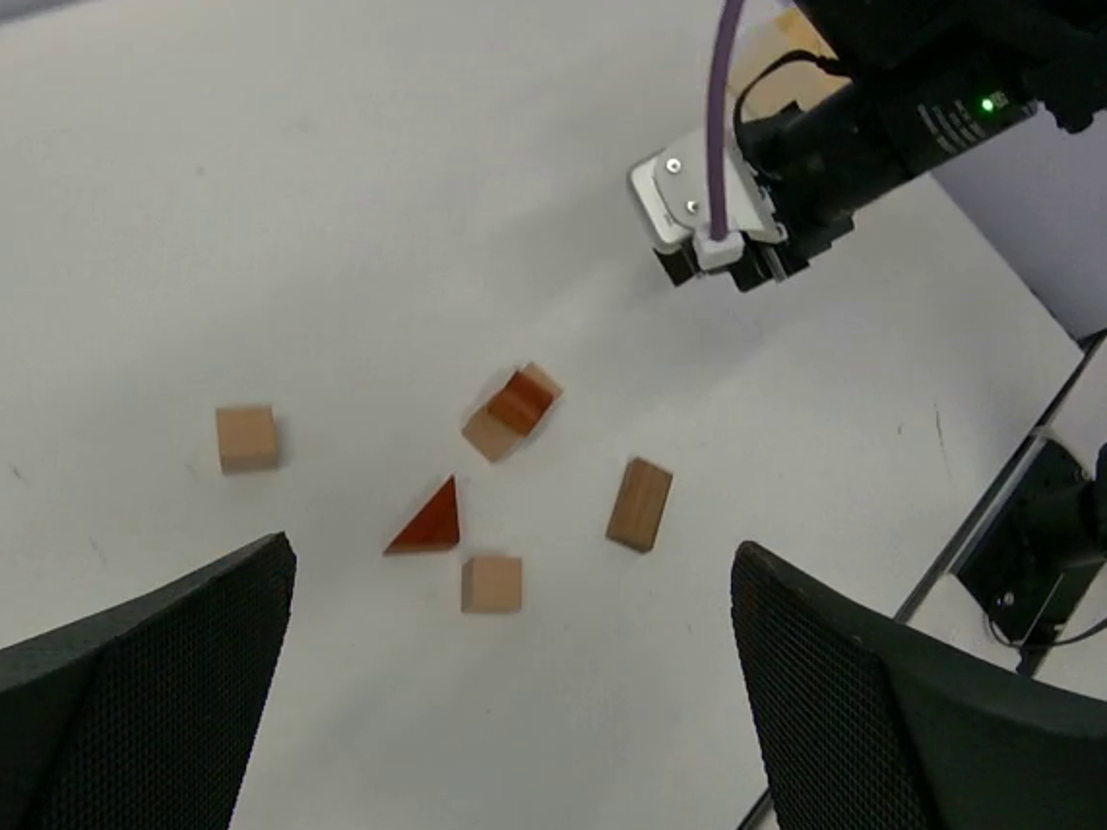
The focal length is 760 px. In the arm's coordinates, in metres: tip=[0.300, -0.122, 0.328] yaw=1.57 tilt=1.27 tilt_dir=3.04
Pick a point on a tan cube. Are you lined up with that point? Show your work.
Tan cube: at (491, 574)
Spot straight below the gripper: (357, 687)
Error right in the picture ≈ 0.069 m
Error up in the picture ≈ 0.065 m
Picture right, in the arm's axes = (cos(yaw), sin(yaw)) = (cos(1.57), sin(1.57)) = (0.001, 1.000)
Picture up, in the arm's axes = (-sin(yaw), cos(yaw)) = (-1.000, 0.001)
Move = error right × picture right + error up × picture up = 0.069 × (0.001, 1.000) + 0.065 × (-1.000, 0.001) = (-0.065, 0.069) m
New position = tip + move = (0.300, -0.122) + (-0.065, 0.069) = (0.235, -0.053) m
Distance to move = √((-0.065)² + 0.069²) = 0.095 m
Lined up (within 0.02 m)? 0.095 ≥ 0.02, so no
